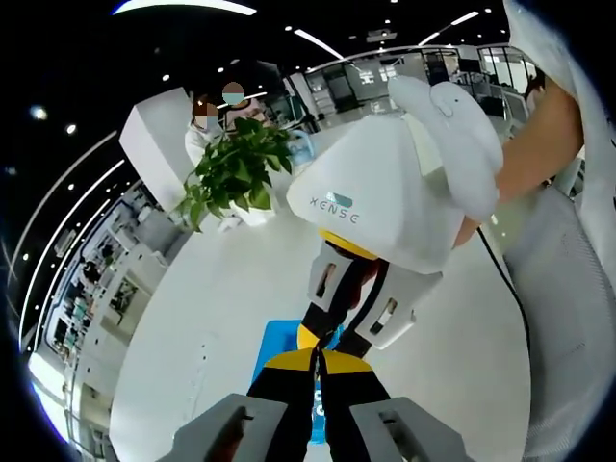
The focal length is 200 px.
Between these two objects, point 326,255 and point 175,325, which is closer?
point 326,255

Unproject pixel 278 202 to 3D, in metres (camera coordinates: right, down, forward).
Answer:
(-0.140, -0.158, 0.701)

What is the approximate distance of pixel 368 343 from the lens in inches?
5.11

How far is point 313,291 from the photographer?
5.95 inches

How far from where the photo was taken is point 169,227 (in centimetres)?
187.4

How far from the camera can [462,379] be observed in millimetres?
169

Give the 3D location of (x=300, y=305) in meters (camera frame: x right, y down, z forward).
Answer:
(-0.032, 0.109, 0.364)

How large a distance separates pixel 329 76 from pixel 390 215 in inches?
228.08

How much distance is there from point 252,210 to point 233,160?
0.649 ft

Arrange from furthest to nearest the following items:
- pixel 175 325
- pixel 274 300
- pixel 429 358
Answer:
pixel 175 325 → pixel 274 300 → pixel 429 358

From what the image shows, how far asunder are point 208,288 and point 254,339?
27.0 centimetres

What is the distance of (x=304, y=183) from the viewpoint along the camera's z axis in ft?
0.258

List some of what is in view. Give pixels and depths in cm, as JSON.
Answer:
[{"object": "potted plant", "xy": [236, 173], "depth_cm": 43.4}]

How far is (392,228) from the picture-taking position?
0.068m

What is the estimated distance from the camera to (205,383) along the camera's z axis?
0.996 ft

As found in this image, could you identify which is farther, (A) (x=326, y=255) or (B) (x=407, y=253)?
(A) (x=326, y=255)

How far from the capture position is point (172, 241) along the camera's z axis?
1.860 m

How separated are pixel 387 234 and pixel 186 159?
121.21 inches
